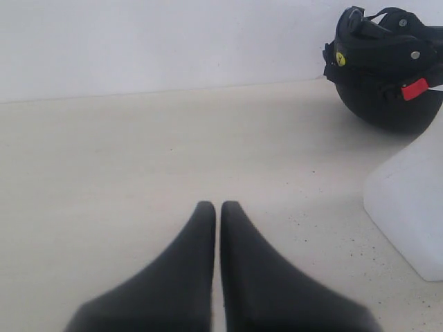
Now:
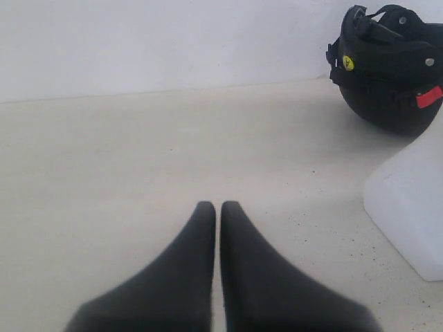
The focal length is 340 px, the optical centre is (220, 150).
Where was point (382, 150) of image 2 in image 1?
[381, 150]
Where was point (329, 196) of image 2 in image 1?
[328, 196]
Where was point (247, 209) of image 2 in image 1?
[247, 209]
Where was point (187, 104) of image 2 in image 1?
[186, 103]
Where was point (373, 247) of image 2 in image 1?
[373, 247]
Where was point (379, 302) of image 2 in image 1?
[380, 302]
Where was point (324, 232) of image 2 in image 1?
[324, 232]
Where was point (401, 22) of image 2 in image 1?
[401, 24]
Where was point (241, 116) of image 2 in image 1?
[240, 116]
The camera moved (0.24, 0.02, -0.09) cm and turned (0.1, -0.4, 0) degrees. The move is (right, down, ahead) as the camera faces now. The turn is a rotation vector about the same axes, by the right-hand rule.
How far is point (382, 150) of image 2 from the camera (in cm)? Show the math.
Same point in image 1: (381, 150)
Lens distortion: small
Without the rotation = (381, 150) rotated by (-0.1, 0.4, 0) degrees = (384, 151)
Shift in x = 384 - 382 = 2 px, too small to triangulate
Estimated depth: about 49.5 cm
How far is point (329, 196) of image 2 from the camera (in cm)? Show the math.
Same point in image 1: (328, 196)
Lens distortion: small
Without the rotation = (328, 196) rotated by (-0.1, 0.4, 0) degrees = (331, 197)
Shift in x = 331 - 329 = 2 px, too small to triangulate
Estimated depth: about 41.1 cm
